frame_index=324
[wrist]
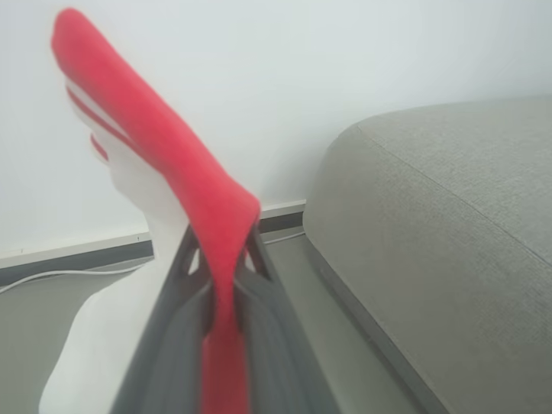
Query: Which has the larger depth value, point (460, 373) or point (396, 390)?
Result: Point (396, 390).
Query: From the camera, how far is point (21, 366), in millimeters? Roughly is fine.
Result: 547 millimetres.
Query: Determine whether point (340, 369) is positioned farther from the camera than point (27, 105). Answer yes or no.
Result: Yes.
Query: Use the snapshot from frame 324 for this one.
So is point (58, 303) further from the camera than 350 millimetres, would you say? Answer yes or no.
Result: Yes.
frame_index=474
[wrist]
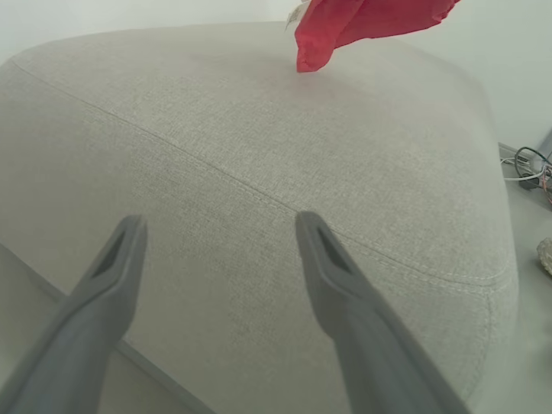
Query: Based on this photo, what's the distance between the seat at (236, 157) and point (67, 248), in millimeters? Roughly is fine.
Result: 207 millimetres.
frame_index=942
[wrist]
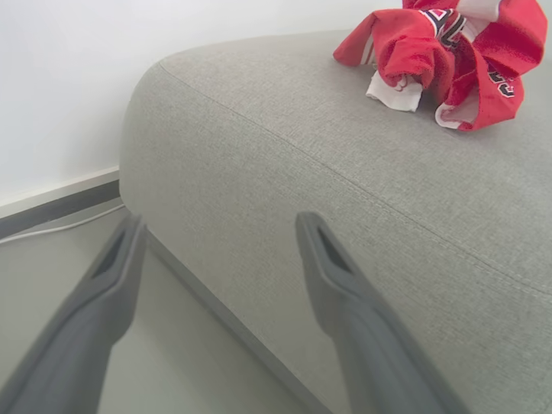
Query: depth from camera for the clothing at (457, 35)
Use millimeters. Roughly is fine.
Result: 376 millimetres.
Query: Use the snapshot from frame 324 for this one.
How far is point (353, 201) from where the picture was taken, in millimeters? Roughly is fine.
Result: 596 millimetres.
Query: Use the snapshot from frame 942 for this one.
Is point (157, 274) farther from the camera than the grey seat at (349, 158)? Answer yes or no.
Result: Yes.
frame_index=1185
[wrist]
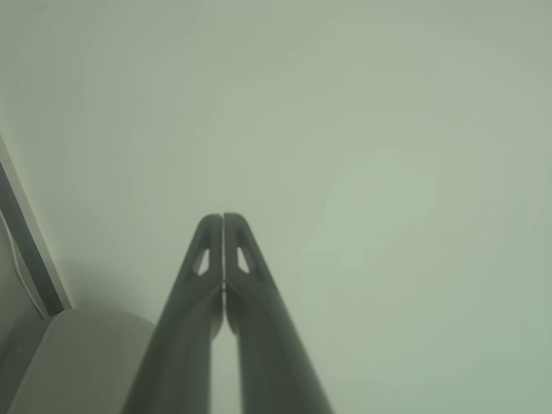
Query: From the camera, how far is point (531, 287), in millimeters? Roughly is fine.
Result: 887 millimetres.
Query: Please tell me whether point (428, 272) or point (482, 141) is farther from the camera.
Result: Point (428, 272).
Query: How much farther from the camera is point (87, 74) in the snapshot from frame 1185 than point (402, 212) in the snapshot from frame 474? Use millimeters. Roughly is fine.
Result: 308 millimetres.
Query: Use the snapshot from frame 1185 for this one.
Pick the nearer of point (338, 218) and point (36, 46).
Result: Point (36, 46).
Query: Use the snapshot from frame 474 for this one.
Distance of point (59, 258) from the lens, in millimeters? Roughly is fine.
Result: 368 millimetres.
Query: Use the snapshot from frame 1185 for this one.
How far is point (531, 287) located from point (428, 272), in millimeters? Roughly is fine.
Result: 239 millimetres.
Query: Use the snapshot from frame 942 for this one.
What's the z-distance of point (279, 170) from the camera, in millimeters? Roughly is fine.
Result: 359 millimetres.
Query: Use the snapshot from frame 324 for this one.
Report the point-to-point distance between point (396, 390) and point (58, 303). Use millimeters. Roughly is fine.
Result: 605 millimetres.
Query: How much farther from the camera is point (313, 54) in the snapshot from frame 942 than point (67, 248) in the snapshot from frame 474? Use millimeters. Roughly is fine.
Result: 148 millimetres.
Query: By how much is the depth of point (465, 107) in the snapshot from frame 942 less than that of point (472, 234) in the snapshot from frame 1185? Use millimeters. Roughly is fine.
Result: 423 millimetres.
